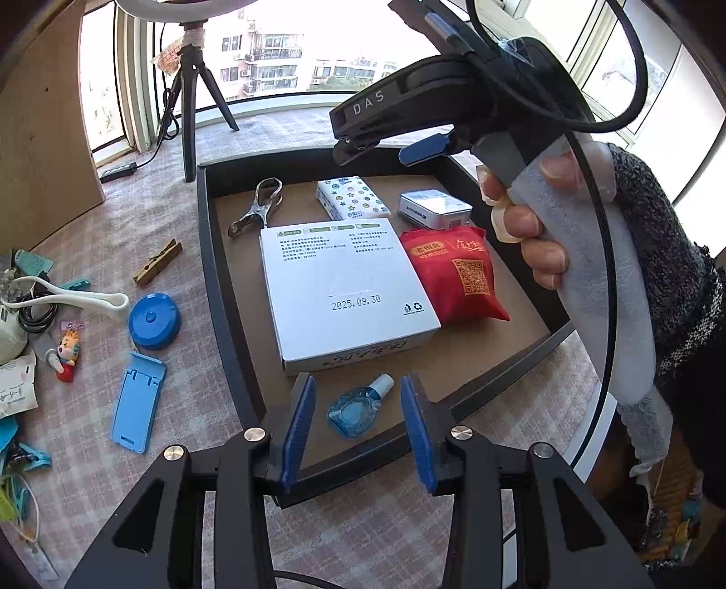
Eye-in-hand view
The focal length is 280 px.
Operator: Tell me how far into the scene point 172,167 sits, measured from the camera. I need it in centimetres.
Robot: Point 172,167 sits 30 centimetres from the camera.
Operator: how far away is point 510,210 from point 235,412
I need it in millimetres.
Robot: Point 510,210 lies at a distance from point 235,412 of about 217 millimetres.
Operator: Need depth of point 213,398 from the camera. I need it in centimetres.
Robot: Along the camera's viewing axis, point 213,398 is 18 centimetres out.
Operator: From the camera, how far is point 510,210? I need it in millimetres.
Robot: The depth of point 510,210 is 119 millimetres.
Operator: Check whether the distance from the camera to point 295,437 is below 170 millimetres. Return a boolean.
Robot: True
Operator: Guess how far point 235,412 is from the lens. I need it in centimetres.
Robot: The range from the camera to point 235,412 is 18 centimetres.
